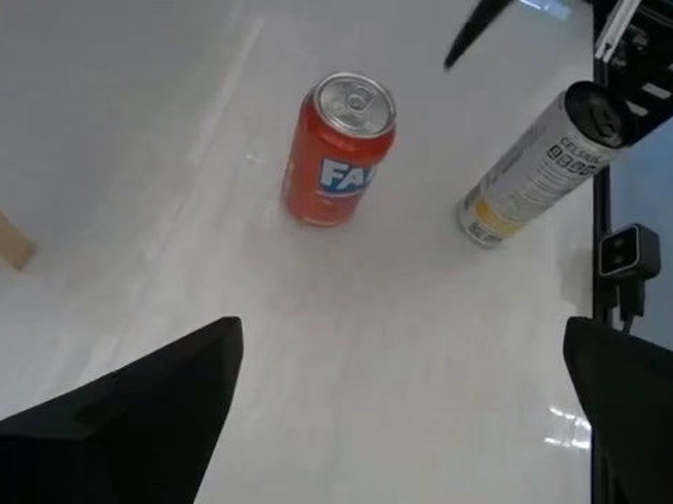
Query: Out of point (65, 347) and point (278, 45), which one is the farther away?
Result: point (278, 45)
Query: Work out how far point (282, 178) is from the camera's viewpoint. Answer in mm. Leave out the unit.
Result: 400
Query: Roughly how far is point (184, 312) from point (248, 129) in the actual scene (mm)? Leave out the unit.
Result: 175
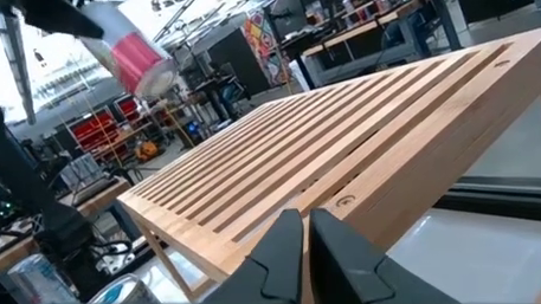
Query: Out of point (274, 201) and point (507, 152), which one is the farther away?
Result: point (507, 152)
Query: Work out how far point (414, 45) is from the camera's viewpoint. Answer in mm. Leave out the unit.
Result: 3155
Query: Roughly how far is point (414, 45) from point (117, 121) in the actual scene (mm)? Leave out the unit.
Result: 3089
